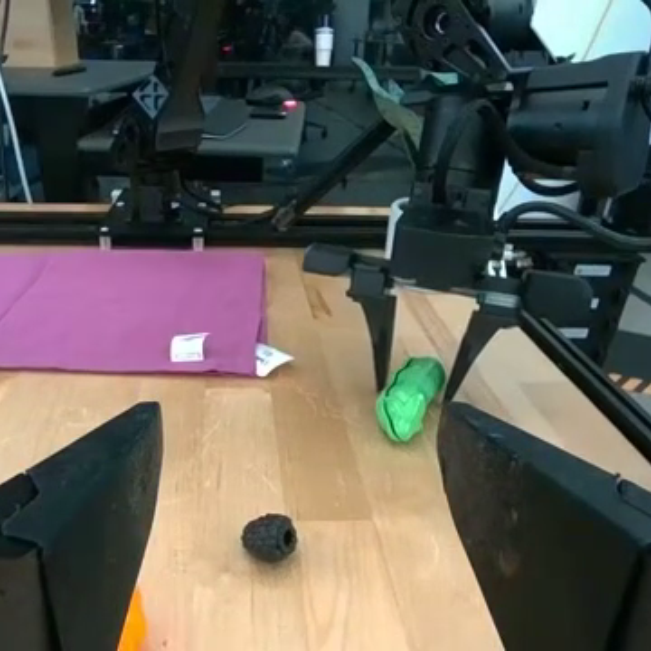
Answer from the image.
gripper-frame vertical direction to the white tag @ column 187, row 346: down
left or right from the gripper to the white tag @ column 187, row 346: left
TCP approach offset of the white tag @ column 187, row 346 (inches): 12.8
